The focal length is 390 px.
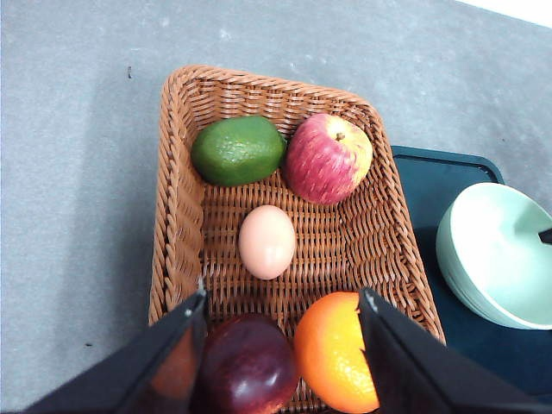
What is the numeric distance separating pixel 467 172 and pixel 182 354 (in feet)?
1.470

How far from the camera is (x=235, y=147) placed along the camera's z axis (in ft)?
0.991

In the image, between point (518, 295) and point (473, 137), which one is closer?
point (518, 295)

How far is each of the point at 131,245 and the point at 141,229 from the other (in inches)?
0.60

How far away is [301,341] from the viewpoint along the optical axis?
0.263 metres

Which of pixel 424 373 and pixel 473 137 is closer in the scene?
pixel 424 373

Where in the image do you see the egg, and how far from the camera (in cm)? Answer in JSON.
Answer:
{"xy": [266, 242], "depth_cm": 29.0}

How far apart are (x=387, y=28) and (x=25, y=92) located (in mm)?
464

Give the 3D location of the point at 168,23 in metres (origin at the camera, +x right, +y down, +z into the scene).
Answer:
(-0.130, -0.201, 0.434)

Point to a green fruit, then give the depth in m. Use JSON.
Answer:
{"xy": [239, 151], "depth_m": 0.303}

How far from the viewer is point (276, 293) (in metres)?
0.315

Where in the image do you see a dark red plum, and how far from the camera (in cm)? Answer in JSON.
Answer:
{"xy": [248, 366], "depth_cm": 22.3}

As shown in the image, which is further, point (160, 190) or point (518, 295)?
point (518, 295)

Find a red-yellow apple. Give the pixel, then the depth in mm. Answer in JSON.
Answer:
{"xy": [328, 157], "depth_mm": 308}

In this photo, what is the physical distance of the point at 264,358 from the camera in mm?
227

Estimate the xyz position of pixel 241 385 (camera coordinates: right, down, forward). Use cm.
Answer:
(-2.5, 10.0, 21.8)

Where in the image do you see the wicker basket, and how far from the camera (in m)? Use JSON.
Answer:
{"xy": [177, 198], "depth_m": 0.268}

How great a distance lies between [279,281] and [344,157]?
0.372 feet

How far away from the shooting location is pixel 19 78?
1.130 ft

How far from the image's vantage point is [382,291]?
0.315m

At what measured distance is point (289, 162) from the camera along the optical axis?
33.2 centimetres

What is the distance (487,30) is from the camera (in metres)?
0.663
